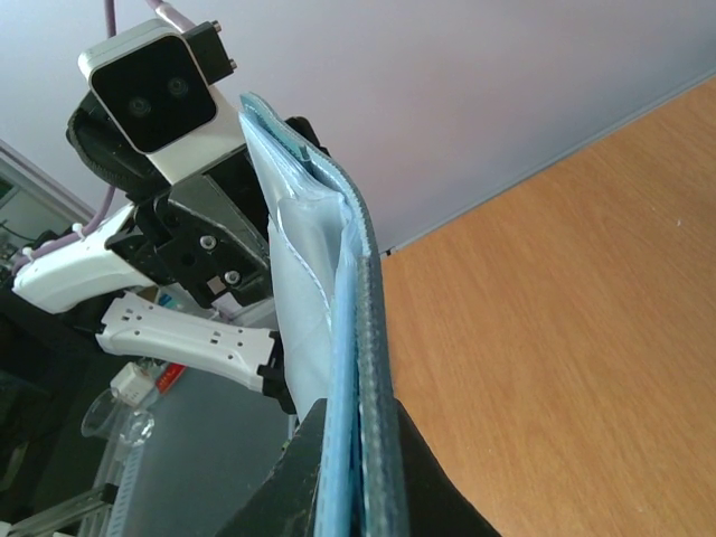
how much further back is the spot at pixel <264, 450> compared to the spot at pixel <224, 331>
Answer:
123 millimeters
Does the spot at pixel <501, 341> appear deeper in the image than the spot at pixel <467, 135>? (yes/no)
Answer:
no
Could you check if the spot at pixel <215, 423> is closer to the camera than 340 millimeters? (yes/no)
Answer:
no
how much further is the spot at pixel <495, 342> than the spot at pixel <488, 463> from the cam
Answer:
83 millimeters
